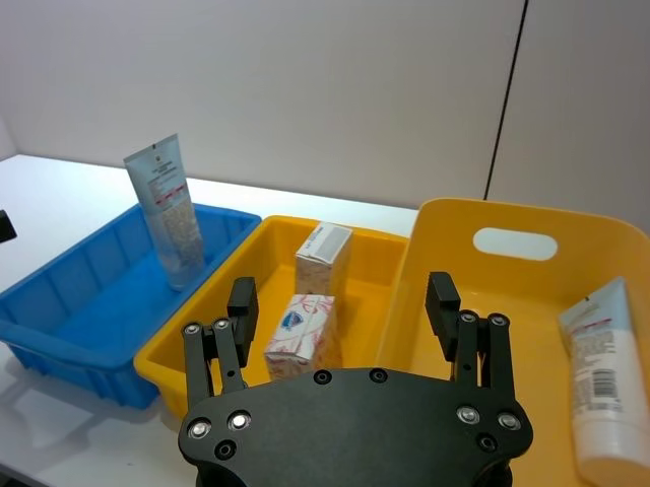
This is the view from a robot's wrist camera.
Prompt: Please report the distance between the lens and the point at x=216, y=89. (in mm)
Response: Approx. 597 millimetres

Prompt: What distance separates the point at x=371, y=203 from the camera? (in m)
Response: Approx. 0.630 metres

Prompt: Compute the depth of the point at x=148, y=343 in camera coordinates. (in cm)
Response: Approx. 31.5 centimetres

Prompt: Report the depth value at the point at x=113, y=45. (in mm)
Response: Approx. 607 millimetres

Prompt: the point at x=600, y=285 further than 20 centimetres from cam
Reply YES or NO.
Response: YES

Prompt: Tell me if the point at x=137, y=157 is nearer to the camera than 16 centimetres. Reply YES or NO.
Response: NO

